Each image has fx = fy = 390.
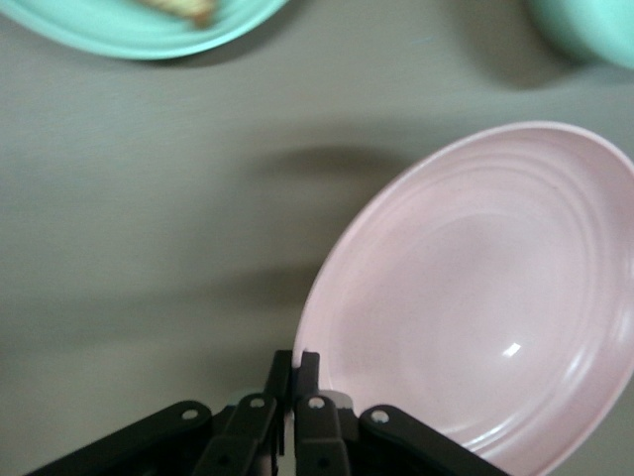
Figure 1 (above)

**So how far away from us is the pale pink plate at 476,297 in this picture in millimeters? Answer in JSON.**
{"estimate_mm": 198}

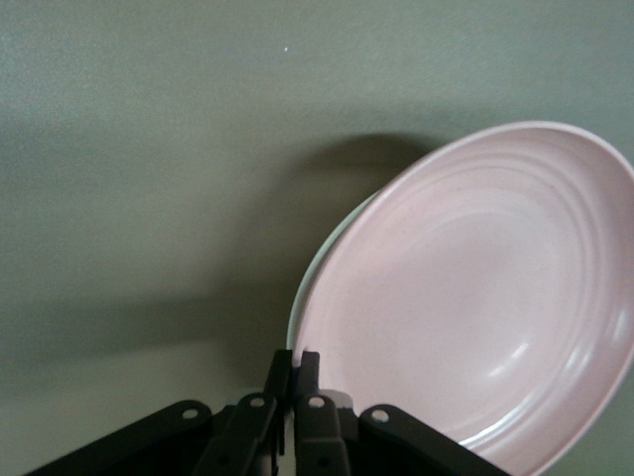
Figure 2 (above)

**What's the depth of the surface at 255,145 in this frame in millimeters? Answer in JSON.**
{"estimate_mm": 190}

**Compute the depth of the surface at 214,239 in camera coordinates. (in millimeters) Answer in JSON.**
{"estimate_mm": 200}

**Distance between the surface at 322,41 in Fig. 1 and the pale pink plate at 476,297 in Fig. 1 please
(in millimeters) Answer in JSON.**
{"estimate_mm": 166}

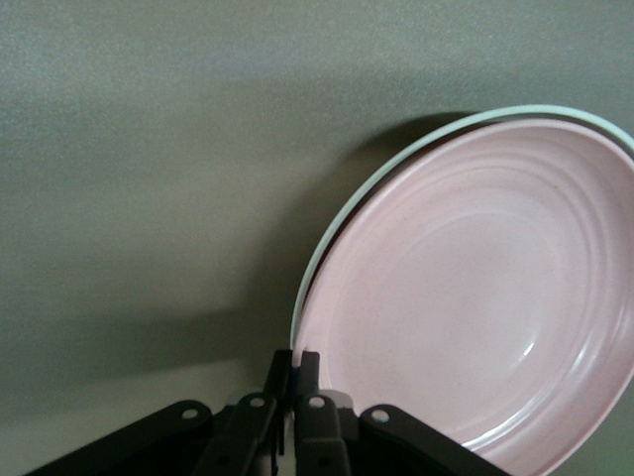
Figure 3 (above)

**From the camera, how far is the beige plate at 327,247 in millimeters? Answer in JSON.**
{"estimate_mm": 152}

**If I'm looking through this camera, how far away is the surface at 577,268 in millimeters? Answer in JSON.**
{"estimate_mm": 193}

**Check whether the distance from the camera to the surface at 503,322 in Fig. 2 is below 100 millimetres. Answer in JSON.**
{"estimate": false}

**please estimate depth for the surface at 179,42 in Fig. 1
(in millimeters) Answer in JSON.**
{"estimate_mm": 197}

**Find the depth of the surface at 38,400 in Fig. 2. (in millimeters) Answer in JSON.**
{"estimate_mm": 206}

